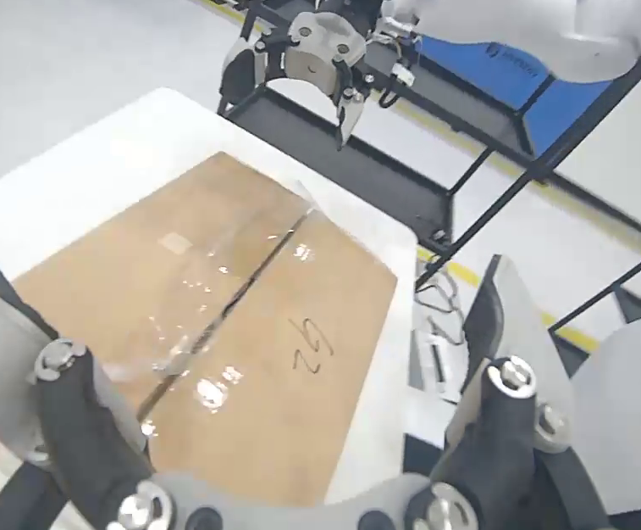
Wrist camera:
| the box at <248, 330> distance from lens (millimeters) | 299 |
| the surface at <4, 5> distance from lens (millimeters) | 1698 |
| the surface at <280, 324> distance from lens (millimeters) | 318 |
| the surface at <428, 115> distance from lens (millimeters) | 3029 |
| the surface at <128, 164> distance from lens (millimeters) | 579 |
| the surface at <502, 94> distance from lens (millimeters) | 2824 |
